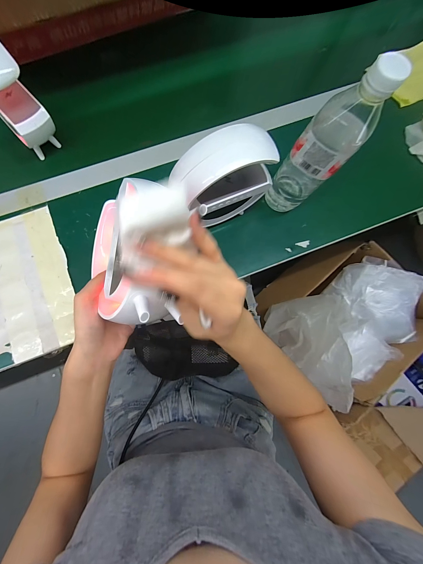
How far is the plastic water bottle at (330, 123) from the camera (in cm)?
32.5
